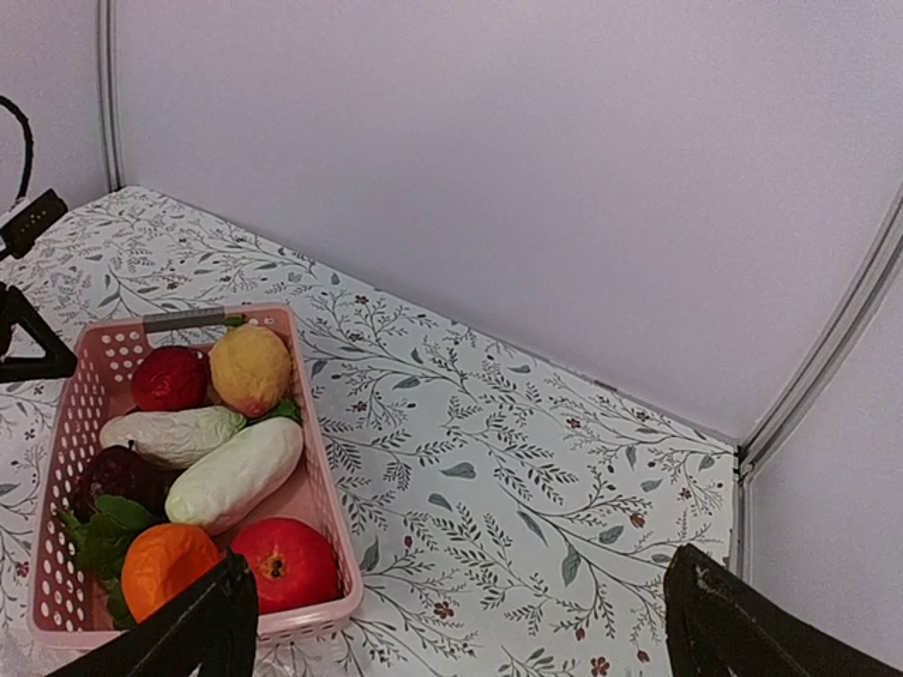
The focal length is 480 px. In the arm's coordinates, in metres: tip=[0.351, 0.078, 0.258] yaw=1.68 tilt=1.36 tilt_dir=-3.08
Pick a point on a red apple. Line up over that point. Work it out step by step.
Red apple: pixel (289, 557)
Where the gripper would land: below the picture
Offset right in the picture ≈ -0.069 m
Offset up in the picture ≈ 0.083 m
Picture right, in the arm's axes = (cos(yaw), sin(yaw)) = (cos(1.68), sin(1.68)) = (-0.109, 0.994)
Picture up, in the arm's axes = (-sin(yaw), cos(yaw)) = (-0.994, -0.109)
Move = offset right * picture right + offset up * picture up = -0.069 * (-0.109, 0.994) + 0.083 * (-0.994, -0.109) = (-0.075, -0.078) m
Target = tip + move = (0.351, 0.078) + (-0.075, -0.078) = (0.276, 0.000) m
Distance to move = sqrt((-0.075)^2 + (-0.078)^2) = 0.108 m
Lined up before the move (within 0.02 m)? 0.108 >= 0.02, so no
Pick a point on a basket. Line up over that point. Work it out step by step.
Basket: pixel (86, 621)
Where the gripper would land: below the picture
Offset right in the picture ≈ -0.219 m
Offset up in the picture ≈ 0.019 m
Picture right, in the arm's axes = (cos(yaw), sin(yaw)) = (cos(1.68), sin(1.68)) = (-0.109, 0.994)
Picture up, in the arm's axes = (-sin(yaw), cos(yaw)) = (-0.994, -0.109)
Move = offset right * picture right + offset up * picture up = -0.219 * (-0.109, 0.994) + 0.019 * (-0.994, -0.109) = (0.005, -0.220) m
Target = tip + move = (0.351, 0.078) + (0.005, -0.220) = (0.356, -0.142) m
Distance to move = sqrt(0.005^2 + (-0.220)^2) = 0.220 m
Lined up before the move (within 0.02 m)? 0.220 >= 0.02, so no
